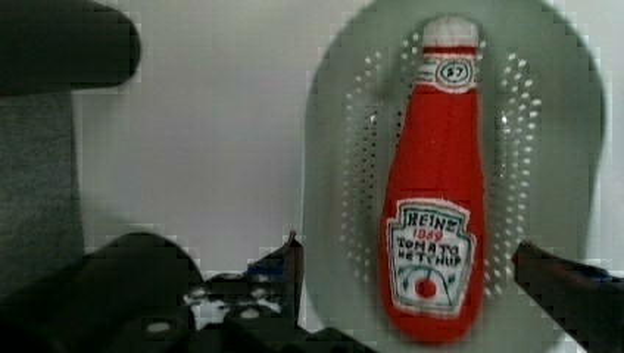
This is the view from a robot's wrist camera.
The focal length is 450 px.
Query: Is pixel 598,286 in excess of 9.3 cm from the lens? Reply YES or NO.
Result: YES.
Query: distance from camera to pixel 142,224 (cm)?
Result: 32.0 cm.
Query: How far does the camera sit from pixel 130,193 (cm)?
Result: 32.0 cm.
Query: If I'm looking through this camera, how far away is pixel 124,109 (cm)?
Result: 31.8 cm.
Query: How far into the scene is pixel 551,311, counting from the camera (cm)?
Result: 14.7 cm.
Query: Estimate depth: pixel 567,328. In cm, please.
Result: 13.8 cm.
